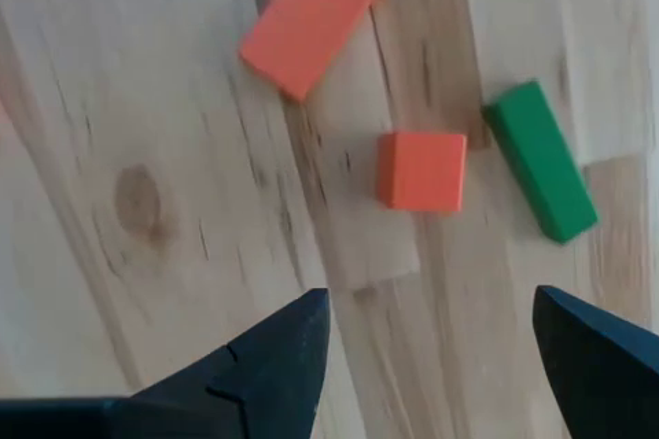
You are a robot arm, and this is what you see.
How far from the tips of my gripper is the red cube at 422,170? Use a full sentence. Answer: Distance from the claw tips to the red cube at 422,170 is estimated at 7.7 cm.
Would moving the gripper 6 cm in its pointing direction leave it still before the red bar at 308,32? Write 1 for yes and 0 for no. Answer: 1
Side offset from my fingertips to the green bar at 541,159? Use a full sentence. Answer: Compared with the fingertips, the green bar at 541,159 sits off to the side by 5.5 cm to the right.
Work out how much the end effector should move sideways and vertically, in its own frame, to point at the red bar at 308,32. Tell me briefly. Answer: Shift 4.4 cm to the left and 6.6 cm up.
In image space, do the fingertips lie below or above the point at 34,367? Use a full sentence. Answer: In the shot, the fingertips are above the point at 34,367.
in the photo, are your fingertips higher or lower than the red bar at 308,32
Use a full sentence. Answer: In the photo, the fingertips appear lower than the red bar at 308,32.
